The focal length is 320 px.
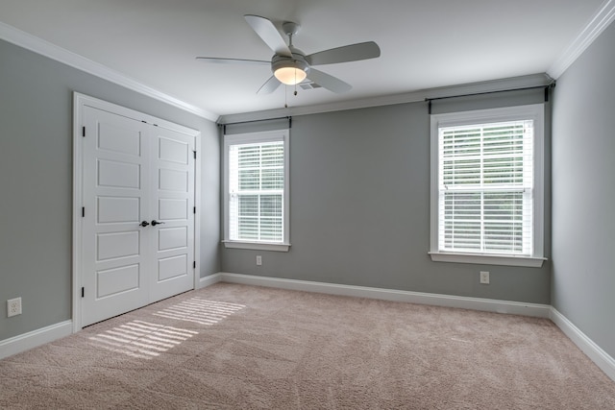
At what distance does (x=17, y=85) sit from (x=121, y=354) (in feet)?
7.52

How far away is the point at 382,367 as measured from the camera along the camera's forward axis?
2299 millimetres

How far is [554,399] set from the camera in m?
1.92

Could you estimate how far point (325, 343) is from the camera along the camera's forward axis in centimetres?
271

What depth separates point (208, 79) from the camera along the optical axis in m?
3.39

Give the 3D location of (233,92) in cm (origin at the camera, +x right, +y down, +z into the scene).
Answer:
(-90, -136, 380)

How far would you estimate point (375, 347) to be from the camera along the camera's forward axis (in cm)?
263

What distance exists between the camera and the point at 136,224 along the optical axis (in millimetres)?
3533

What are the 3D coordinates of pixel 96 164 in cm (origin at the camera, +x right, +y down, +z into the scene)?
(-207, -40, 309)

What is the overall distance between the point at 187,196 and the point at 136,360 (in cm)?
230

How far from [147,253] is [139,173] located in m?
0.94

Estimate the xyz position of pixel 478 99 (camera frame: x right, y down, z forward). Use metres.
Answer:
(1.91, -1.19, 3.54)

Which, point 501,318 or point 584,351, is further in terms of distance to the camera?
point 501,318

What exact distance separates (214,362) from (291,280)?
2.13 m

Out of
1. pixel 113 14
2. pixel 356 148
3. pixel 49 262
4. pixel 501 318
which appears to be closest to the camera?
pixel 113 14

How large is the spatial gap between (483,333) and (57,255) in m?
3.90

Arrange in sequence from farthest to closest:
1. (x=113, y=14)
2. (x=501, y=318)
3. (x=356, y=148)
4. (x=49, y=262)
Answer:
(x=356, y=148) > (x=501, y=318) > (x=49, y=262) > (x=113, y=14)

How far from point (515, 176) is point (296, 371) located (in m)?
3.01

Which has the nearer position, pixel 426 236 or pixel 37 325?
pixel 37 325

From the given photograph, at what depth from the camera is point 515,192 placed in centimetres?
341

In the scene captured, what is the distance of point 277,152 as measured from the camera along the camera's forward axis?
15.0 feet

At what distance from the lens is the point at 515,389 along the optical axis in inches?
80.0
